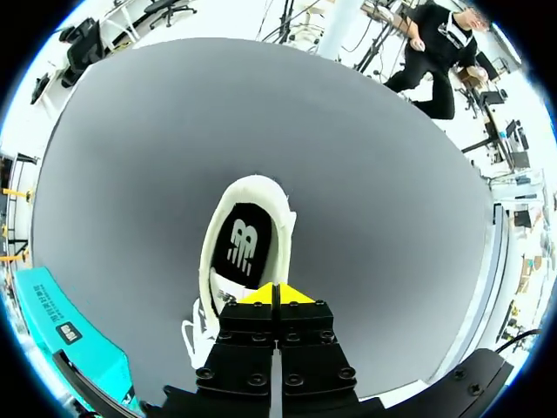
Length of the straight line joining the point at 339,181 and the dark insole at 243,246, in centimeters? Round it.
roughly 16 centimetres
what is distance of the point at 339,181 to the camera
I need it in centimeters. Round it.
roughly 25 centimetres
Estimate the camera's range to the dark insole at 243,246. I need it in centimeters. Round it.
roughly 19 centimetres
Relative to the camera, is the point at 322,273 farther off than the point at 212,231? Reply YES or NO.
YES
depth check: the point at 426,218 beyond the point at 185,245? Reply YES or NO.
YES
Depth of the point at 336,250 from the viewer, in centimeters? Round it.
roughly 24 centimetres
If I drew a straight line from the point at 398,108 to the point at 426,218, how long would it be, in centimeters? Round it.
roughly 23 centimetres
